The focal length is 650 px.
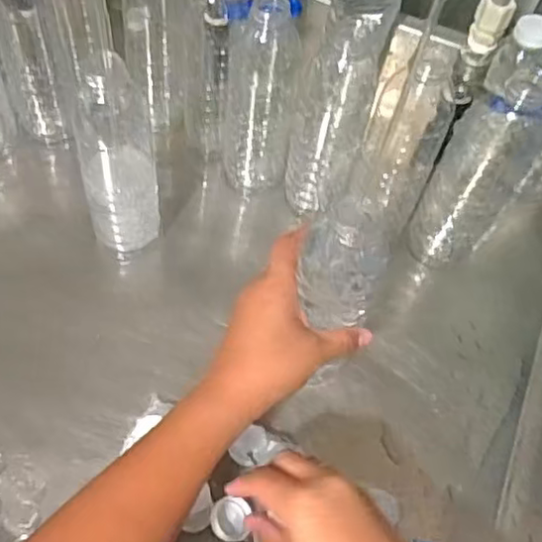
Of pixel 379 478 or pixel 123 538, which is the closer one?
pixel 123 538

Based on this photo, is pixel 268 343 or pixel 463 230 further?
pixel 463 230

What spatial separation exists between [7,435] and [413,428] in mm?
333

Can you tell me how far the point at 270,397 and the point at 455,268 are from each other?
0.297 m

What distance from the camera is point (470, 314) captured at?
610 mm

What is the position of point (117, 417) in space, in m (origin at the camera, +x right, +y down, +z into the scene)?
(-0.126, 0.120, 0.524)

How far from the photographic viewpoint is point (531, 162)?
662 millimetres

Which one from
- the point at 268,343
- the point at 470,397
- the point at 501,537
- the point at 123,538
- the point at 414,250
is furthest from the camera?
the point at 414,250

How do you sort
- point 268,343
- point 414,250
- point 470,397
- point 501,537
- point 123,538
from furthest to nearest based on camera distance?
point 414,250, point 470,397, point 501,537, point 268,343, point 123,538

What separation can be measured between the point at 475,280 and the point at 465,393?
0.120 meters

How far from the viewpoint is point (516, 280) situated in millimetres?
631

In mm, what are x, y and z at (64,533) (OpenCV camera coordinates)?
(-108, 138, 334)

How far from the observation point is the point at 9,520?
1.534ft

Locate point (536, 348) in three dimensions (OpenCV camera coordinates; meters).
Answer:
(0.234, 0.068, 0.590)

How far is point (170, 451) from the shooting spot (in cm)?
37.6

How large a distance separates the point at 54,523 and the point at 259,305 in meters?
0.181

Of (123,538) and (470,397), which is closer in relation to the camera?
(123,538)

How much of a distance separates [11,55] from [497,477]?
567 millimetres

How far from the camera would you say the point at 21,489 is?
48.0cm

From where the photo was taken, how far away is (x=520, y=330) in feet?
1.967

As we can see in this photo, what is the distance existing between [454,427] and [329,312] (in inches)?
6.74

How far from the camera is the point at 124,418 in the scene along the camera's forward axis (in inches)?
20.62

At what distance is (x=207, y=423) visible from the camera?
1.283 ft
